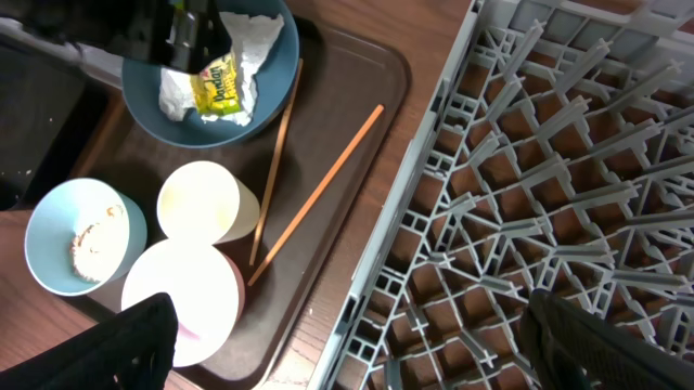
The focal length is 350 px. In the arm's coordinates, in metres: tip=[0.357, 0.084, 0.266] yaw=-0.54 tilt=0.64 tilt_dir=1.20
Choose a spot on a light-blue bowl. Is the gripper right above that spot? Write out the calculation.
Light-blue bowl: pixel (71, 209)
Going straight down, the gripper lands at: (375, 282)
Error right in the picture: about -0.339 m
Error up in the picture: about 0.072 m
Picture right, in the arm's axes = (cos(yaw), sin(yaw)) = (cos(-0.54), sin(-0.54)) = (0.858, -0.514)
Picture up, in the arm's axes = (-sin(yaw), cos(yaw)) = (0.514, 0.858)
Move = error right * picture right + error up * picture up = -0.339 * (0.858, -0.514) + 0.072 * (0.514, 0.858) = (-0.254, 0.236) m
New position = tip + move = (0.357, 0.084) + (-0.254, 0.236) = (0.103, 0.320) m
Distance to move = sqrt((-0.254)^2 + 0.236^2) = 0.347 m
Lined up (within 0.02 m)? 0.347 >= 0.02, so no
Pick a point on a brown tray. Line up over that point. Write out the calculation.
Brown tray: pixel (355, 70)
Going straight down, the gripper lands at: (375, 282)
Error right in the picture: about -0.023 m
Error up in the picture: about 0.235 m
Picture right, in the arm's axes = (cos(yaw), sin(yaw)) = (cos(-0.54), sin(-0.54)) = (0.858, -0.514)
Picture up, in the arm's axes = (-sin(yaw), cos(yaw)) = (0.514, 0.858)
Move = error right * picture right + error up * picture up = -0.023 * (0.858, -0.514) + 0.235 * (0.514, 0.858) = (0.101, 0.213) m
New position = tip + move = (0.357, 0.084) + (0.101, 0.213) = (0.458, 0.297) m
Distance to move = sqrt(0.101^2 + 0.213^2) = 0.236 m
Lined up before the move (within 0.02 m)? 0.236 >= 0.02, so no
